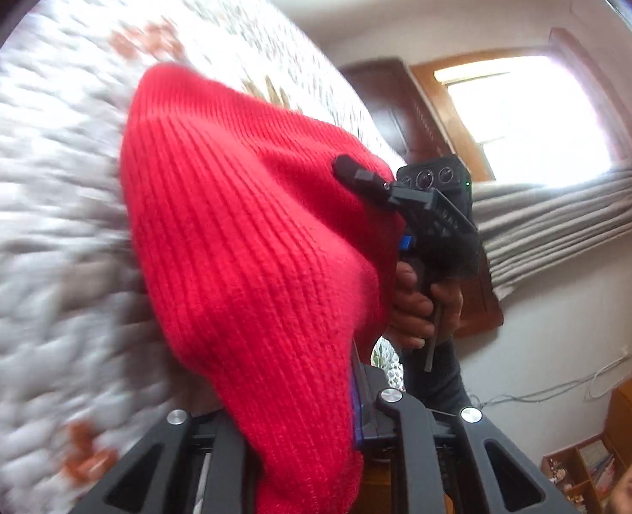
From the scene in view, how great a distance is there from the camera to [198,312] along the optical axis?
0.212ft

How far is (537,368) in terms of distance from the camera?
3.241ft

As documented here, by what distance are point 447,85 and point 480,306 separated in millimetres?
1528

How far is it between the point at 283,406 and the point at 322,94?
481mm

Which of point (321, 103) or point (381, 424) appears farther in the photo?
point (321, 103)

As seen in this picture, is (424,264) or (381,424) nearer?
(381,424)

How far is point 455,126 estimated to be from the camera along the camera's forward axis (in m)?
1.31

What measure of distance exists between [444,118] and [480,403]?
173.4 cm

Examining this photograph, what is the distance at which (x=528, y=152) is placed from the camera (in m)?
1.15

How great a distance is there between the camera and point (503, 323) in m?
1.09

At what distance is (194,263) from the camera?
0.07 m

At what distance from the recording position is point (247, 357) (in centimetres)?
6.4

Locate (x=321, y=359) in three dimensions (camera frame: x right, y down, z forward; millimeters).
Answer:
(1, 29, 71)

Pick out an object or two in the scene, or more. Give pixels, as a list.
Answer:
- red ribbed knit garment (245, 251)
- bright window (528, 115)
- grey curtain (558, 208)

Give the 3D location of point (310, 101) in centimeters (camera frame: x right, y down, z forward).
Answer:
(-1.1, -25.4, 37.3)

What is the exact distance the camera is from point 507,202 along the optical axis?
103.9 cm

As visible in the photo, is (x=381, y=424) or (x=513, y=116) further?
(x=513, y=116)

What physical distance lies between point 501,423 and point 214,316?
5.808 ft
